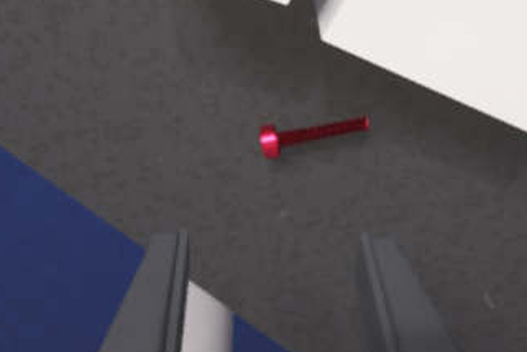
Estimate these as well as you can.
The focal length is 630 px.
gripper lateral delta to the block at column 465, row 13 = 3.9 cm right
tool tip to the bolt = 4.1 cm
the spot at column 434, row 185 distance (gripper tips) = 6.9 cm
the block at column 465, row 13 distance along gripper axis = 1.8 cm
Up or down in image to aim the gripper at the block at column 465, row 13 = up
